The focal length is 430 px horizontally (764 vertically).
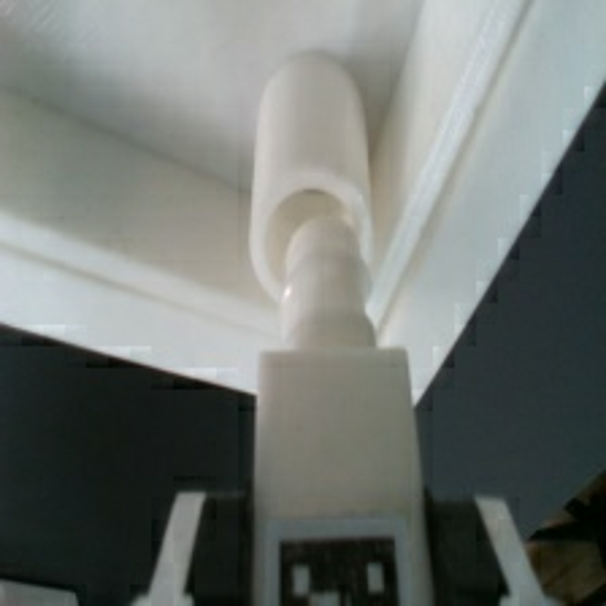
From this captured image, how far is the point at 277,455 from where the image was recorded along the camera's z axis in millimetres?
71

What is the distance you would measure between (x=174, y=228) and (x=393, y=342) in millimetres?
67

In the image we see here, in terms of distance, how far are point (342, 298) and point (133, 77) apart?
71 millimetres

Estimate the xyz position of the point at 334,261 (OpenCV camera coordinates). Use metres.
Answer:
(0.005, -0.004, 0.086)

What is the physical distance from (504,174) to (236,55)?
0.069 metres

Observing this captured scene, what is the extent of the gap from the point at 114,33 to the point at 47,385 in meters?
0.120

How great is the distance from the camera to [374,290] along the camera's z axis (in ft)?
0.391

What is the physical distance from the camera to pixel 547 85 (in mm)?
88

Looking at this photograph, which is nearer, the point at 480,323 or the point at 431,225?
the point at 431,225

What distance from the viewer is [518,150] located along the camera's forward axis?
0.095 metres

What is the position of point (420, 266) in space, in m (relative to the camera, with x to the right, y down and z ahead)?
(0.030, -0.005, 0.114)

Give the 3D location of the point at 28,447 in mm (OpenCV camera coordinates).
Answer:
(-141, 43, 217)

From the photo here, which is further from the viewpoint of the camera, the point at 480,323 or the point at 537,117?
the point at 480,323

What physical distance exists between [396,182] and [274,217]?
0.032 meters

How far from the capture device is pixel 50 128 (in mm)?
119

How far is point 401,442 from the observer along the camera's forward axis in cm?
7.2

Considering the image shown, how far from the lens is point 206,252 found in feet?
0.394

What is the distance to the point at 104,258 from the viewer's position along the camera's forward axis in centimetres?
11.1

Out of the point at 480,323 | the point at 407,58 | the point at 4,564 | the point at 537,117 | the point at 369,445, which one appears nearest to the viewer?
the point at 369,445

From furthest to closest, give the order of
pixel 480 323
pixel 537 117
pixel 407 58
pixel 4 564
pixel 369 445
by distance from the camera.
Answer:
pixel 4 564 > pixel 480 323 > pixel 407 58 > pixel 537 117 > pixel 369 445

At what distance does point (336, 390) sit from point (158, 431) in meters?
0.160

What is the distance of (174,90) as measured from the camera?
11.8 cm

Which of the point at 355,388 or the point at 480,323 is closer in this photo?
the point at 355,388
